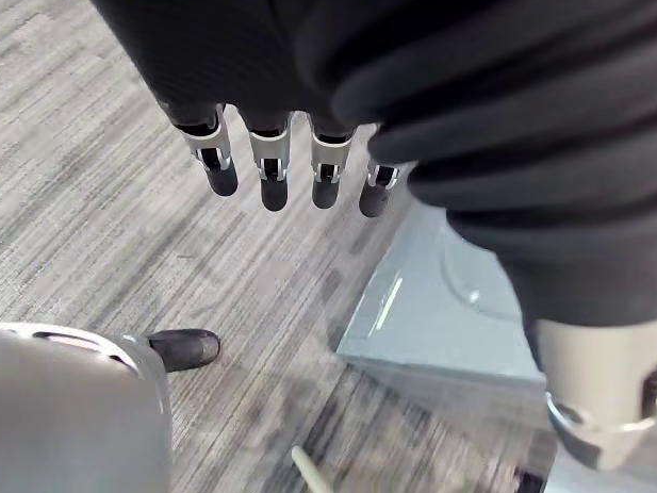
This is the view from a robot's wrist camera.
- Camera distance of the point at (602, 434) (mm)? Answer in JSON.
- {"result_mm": 99}
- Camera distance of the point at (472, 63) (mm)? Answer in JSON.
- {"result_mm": 52}
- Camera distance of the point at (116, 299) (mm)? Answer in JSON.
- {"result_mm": 532}
